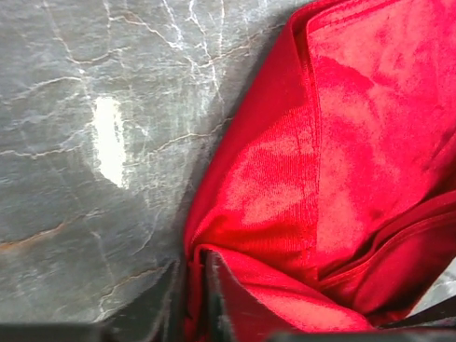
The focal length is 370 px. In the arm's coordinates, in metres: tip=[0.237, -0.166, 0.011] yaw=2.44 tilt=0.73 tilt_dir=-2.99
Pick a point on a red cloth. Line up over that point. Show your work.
Red cloth: at (346, 186)
Where the gripper would land: (195, 261)
Offset right in the picture ≈ 0.094 m
Offset up in the picture ≈ 0.017 m
Picture right, in the arm's axes = (cos(yaw), sin(yaw)) = (cos(2.44), sin(2.44)) = (-0.764, 0.645)
Picture up, in the arm's axes = (-sin(yaw), cos(yaw)) = (-0.645, -0.764)
Move = offset right * picture right + offset up * picture up = 0.094 * (-0.764, 0.645) + 0.017 * (-0.645, -0.764) = (-0.083, 0.048) m
New position = tip + move = (0.237, -0.166) + (-0.083, 0.048) = (0.154, -0.118) m
Length of the move = sqrt((-0.083)^2 + 0.048^2) = 0.096 m
Lined up before moving (within 0.02 m)? 0.096 >= 0.02, so no
